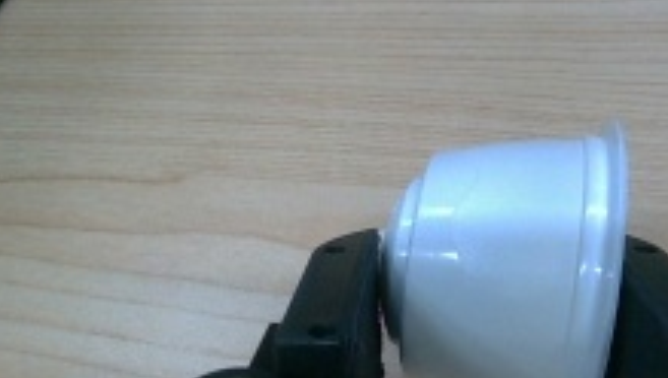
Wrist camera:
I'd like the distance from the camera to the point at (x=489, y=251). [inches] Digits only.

3.3

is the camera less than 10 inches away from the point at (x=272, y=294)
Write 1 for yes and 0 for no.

1

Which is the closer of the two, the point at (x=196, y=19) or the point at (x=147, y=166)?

point at (x=147, y=166)

